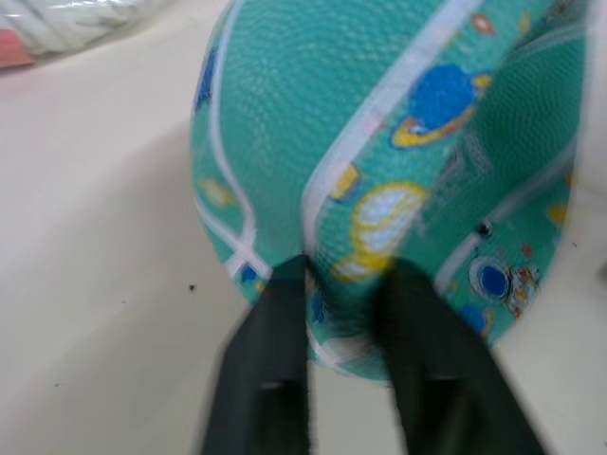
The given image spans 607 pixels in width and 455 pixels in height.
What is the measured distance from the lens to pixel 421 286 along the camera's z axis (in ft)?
0.234

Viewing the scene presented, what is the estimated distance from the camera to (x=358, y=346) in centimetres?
8.6

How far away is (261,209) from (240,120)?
2.4cm

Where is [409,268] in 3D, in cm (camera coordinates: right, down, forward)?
(2.2, 0.9, 7.6)

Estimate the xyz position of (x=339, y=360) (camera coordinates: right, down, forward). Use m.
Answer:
(0.009, 0.034, 0.092)

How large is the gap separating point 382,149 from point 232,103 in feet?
0.154

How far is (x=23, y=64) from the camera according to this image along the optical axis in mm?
345

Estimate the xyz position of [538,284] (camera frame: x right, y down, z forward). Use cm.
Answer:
(10.0, 2.6, 15.8)

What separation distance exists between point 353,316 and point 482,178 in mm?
118

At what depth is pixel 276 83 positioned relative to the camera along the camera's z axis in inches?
3.44

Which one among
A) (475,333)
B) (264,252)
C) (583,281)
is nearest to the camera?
(475,333)

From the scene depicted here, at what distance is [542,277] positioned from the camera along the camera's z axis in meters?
0.158

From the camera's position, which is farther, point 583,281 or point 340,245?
point 583,281

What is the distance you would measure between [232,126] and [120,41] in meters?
0.334

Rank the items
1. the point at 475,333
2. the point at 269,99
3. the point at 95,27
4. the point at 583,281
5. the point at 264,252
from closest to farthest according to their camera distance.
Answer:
the point at 475,333
the point at 269,99
the point at 264,252
the point at 583,281
the point at 95,27

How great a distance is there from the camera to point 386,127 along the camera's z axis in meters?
0.071

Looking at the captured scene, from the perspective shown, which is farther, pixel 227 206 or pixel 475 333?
pixel 227 206

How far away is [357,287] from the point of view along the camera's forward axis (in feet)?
0.254

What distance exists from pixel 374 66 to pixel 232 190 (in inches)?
2.25

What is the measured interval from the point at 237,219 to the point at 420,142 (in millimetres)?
66

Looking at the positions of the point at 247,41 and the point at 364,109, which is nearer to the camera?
the point at 364,109

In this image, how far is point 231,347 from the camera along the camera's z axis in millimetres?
66

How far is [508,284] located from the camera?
15.6cm
